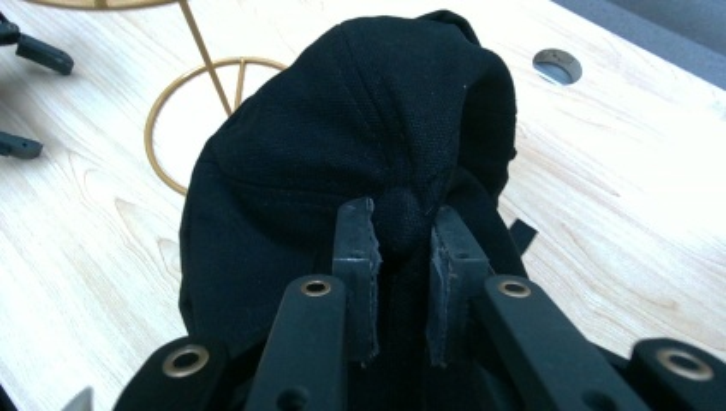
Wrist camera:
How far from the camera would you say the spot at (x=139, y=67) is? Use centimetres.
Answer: 36.2
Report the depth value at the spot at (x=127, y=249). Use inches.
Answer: 11.2
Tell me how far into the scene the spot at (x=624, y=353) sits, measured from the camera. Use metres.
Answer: 0.262
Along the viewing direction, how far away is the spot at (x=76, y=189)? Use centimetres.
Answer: 30.6
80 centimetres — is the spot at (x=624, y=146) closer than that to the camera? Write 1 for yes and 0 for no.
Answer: 1
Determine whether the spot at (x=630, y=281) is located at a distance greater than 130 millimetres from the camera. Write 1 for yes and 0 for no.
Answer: 1
